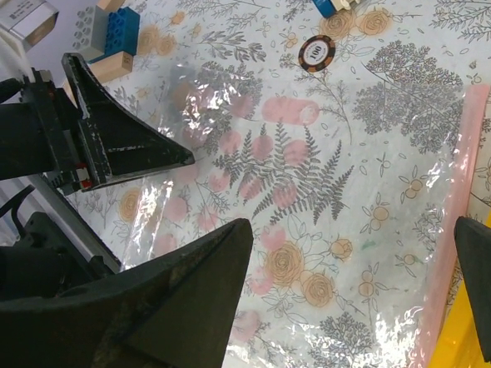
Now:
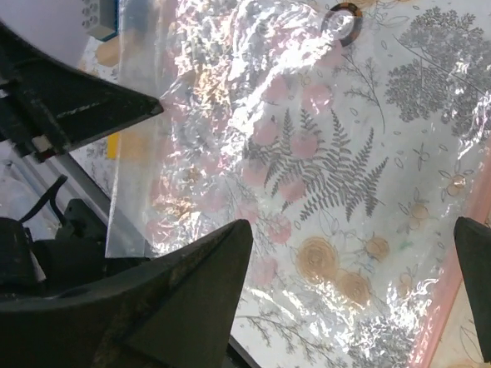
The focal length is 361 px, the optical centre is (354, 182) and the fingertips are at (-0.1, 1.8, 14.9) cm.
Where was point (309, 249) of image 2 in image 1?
[276, 252]
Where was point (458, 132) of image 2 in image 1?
[415, 143]
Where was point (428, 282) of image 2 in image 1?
[388, 279]
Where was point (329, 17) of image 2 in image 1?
[306, 47]
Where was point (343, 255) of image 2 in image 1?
[309, 256]
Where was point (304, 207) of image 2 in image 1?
[274, 212]
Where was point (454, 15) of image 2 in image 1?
[413, 47]
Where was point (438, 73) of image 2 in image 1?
[399, 93]
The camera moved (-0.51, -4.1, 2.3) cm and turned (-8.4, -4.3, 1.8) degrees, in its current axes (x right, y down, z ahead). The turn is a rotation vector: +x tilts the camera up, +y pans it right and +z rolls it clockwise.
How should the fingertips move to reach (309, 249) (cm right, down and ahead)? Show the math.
Match in image 1: (276, 252)
Lens distortion: small
Without the rotation = (276, 252) rotated by (8.4, 4.3, -1.8) degrees = (306, 200)
Disparity in y = 200 - 249 = -49 px
Pixels from centre = 200 - 182 = 18 px
Depth = (focal length * move down - pixels from centre * move ahead) / disparity = (361 * (-4.1) - 18 * 2.3) / (-49) = (-1480.1 - 41.4) / (-49) = -1521.5 / (-49) = 31.1 cm
Right of the camera = (x - centre x) * depth / focal length = (309 - 354) * 31.1 / 361 = -3.9 cm
Down from the camera = (y - centre y) * depth / focal length = (249 - 182) * 31.1 / 361 = 5.8 cm
Offset = (right, down, depth) - fingertips = (-3.9, 5.8, 31.1) - (-0.1, 1.8, 14.9) = (-3.8, 4.0, 16.2) cm
Between the fingers? no
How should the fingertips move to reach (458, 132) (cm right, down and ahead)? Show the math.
Match in image 1: (415, 143)
Lens distortion: small
Without the rotation = (415, 143) rotated by (8.4, 4.3, -1.8) degrees = (443, 85)
Disparity in y = 85 - 132 = -47 px
Pixels from centre = 85 - 182 = -97 px
Depth = (focal length * move down - pixels from centre * move ahead) / disparity = (361 * (-4.1) - (-97) * 2.3) / (-47) = (-1480.1 - (-223.1)) / (-47) = -1257 / (-47) = 26.7 cm
Right of the camera = (x - centre x) * depth / focal length = (458 - 354) * 26.7 / 361 = 7.7 cm
Down from the camera = (y - centre y) * depth / focal length = (132 - 182) * 26.7 / 361 = -3.7 cm
Offset = (right, down, depth) - fingertips = (7.7, -3.7, 26.7) - (-0.1, 1.8, 14.9) = (7.8, -5.5, 11.8) cm
Between the fingers? no
